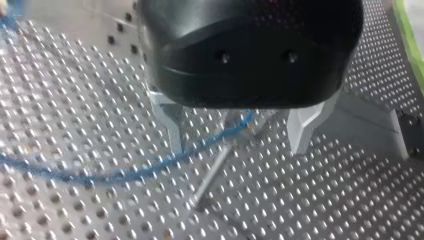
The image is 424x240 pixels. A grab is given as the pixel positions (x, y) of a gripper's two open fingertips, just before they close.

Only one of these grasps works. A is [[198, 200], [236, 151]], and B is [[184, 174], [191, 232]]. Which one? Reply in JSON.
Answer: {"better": "A", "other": "misses"}

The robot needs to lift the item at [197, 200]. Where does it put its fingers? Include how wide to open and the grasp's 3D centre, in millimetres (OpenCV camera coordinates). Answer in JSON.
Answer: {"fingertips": [[199, 163], [227, 182]], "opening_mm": 30, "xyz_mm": [-2, 39, 269]}

